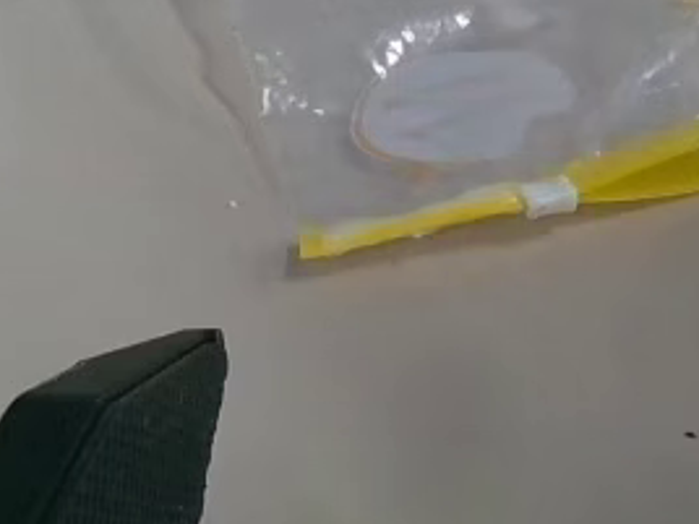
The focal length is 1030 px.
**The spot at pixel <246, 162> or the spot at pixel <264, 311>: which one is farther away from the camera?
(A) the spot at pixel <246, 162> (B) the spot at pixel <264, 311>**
(A)

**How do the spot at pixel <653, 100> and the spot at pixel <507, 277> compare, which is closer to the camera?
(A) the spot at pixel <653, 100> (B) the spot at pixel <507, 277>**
(B)

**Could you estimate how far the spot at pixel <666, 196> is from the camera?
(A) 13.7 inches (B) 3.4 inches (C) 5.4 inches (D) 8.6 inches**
(D)

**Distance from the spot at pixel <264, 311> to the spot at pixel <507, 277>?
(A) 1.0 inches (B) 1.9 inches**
(B)

